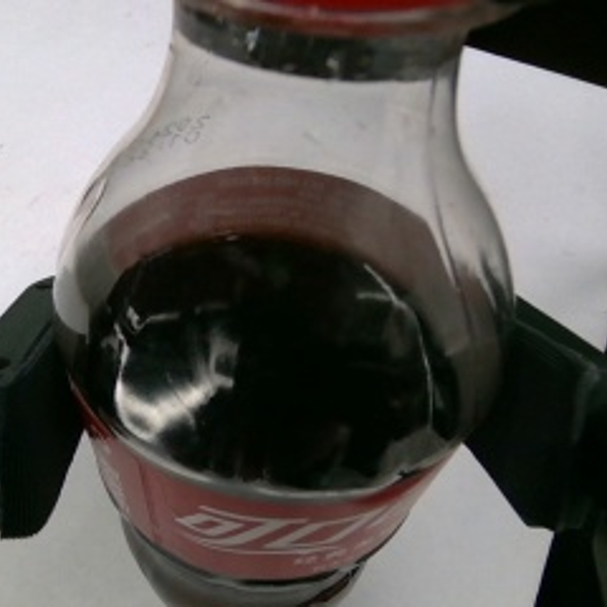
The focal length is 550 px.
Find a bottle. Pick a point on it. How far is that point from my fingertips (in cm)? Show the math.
Where the fingertips would meet: pixel (271, 313), depth ≈ 11.2 cm
Bottle: pixel (284, 292), depth ≈ 6.7 cm
Ahead = object depth − fingertip depth = 6.7 − 11.2 = -4.5 cm
Right of the fingertips ≈ -0.2 cm
Down from the fingertips ≈ -0.3 cm
Total distance = √(ahead² + right² + down²) = √((-4.5)² + (-0.2)² + (-0.3)²) = 4.5 cm
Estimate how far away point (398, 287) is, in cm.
6.8
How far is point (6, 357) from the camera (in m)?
0.078
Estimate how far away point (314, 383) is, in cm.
6.8
